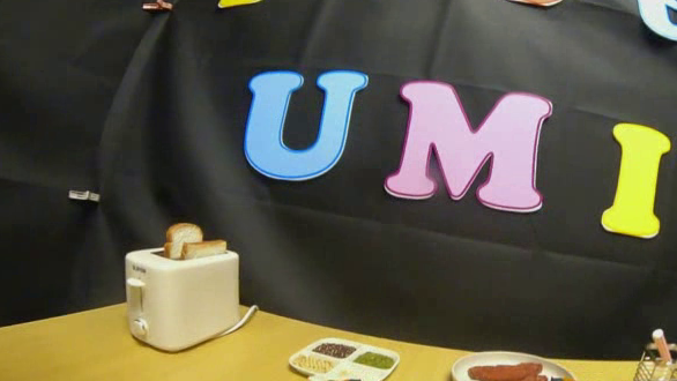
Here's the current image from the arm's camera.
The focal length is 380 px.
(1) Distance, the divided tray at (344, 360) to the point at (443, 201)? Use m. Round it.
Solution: About 0.44 m
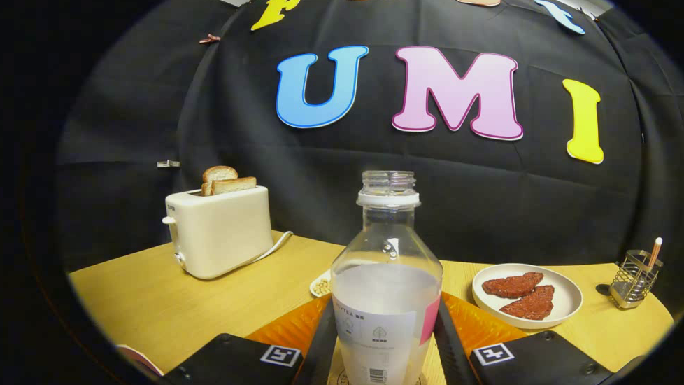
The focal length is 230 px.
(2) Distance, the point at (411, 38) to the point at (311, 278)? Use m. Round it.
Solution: About 0.76 m
